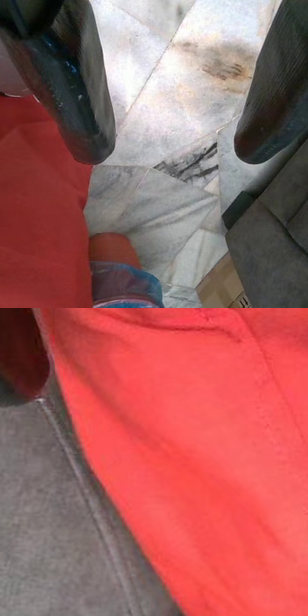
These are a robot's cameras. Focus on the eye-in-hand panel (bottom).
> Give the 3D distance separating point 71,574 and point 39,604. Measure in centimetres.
1.8 centimetres
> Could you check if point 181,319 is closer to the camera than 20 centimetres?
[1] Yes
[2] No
1
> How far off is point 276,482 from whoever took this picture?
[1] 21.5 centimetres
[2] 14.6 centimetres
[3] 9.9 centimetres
3
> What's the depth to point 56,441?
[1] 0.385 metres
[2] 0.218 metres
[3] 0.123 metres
2
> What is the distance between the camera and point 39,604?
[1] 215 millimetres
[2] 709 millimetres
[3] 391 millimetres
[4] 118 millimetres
1
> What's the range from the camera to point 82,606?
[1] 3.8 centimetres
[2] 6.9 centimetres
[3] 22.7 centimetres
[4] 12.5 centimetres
3
